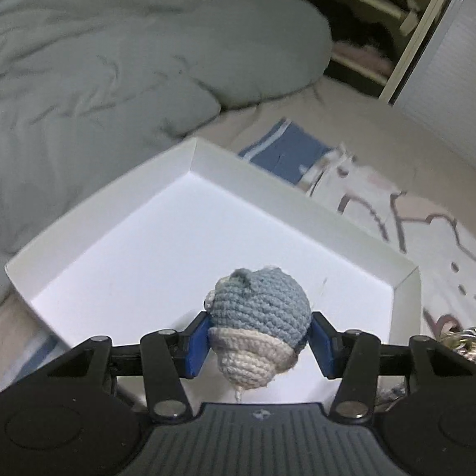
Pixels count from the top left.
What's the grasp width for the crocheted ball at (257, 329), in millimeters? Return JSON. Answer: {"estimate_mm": 49}
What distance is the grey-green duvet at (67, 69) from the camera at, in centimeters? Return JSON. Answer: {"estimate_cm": 26.8}
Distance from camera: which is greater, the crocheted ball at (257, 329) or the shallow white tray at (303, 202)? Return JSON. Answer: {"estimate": "shallow white tray"}
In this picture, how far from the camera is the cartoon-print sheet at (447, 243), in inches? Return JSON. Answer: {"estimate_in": 18.5}
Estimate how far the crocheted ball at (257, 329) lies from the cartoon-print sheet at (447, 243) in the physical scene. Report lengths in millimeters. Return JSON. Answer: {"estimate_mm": 475}
